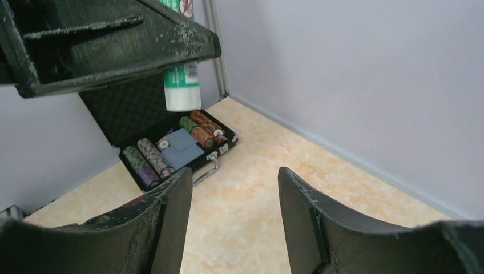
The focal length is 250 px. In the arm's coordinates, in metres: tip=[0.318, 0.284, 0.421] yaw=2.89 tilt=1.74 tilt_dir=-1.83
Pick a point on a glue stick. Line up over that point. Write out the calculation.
Glue stick: pixel (180, 76)
Going straight down, the gripper lands: below the picture
Offset right in the picture ≈ -0.024 m
Offset up in the picture ≈ 0.017 m
Picture right, in the arm's axes = (cos(yaw), sin(yaw)) = (cos(2.89), sin(2.89)) = (-0.969, 0.249)
Picture up, in the arm's axes = (-sin(yaw), cos(yaw)) = (-0.249, -0.969)
Move = offset right × picture right + offset up × picture up = -0.024 × (-0.969, 0.249) + 0.017 × (-0.249, -0.969) = (0.019, -0.022) m
New position = tip + move = (0.318, 0.284) + (0.019, -0.022) = (0.337, 0.262) m
Distance to move = √(0.019² + (-0.022)²) = 0.029 m
Already lined up (within 0.02 m)? 0.029 ≥ 0.02, so no
